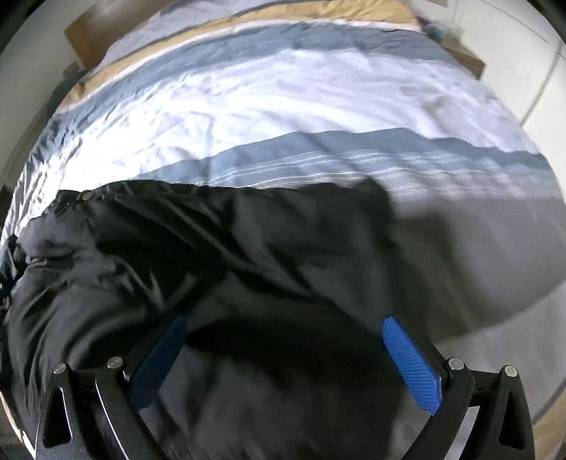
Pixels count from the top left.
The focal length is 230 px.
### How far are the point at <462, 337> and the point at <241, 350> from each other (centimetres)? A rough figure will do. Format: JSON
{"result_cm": 20}

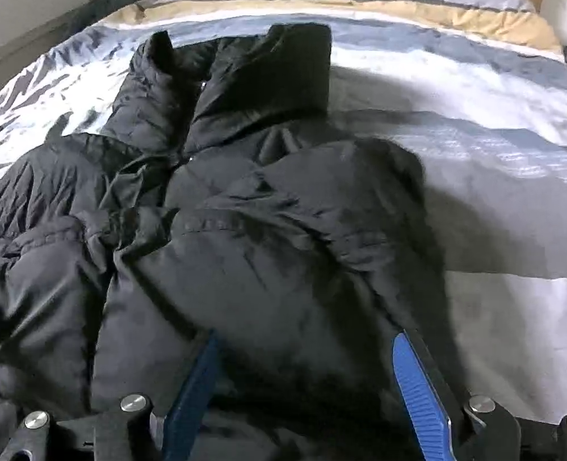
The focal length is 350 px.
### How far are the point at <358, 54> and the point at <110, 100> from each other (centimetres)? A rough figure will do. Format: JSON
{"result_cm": 46}

